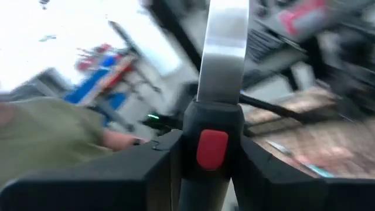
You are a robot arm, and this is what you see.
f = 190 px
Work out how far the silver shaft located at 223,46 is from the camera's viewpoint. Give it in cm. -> Approximately 9.1 cm.
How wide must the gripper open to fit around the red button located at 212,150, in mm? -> About 12 mm across.
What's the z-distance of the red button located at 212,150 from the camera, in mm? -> The depth is 82 mm.
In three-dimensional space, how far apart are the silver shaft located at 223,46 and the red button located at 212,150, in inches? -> That's roughly 1.9 in.
